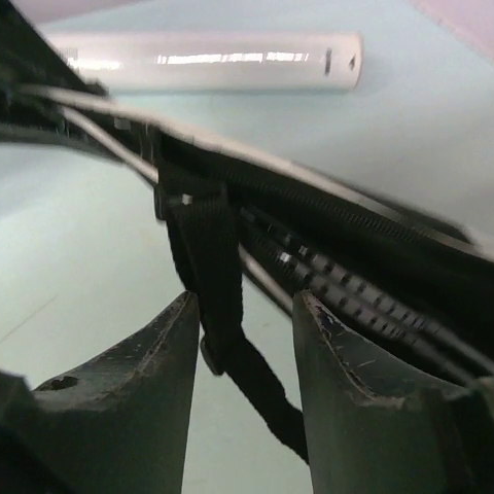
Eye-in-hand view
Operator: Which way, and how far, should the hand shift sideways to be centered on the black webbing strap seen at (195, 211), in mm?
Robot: 15 millimetres to the left
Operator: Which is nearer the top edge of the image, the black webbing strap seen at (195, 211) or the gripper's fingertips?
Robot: the black webbing strap seen at (195, 211)
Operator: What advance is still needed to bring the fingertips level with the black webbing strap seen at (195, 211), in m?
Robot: 0.015 metres
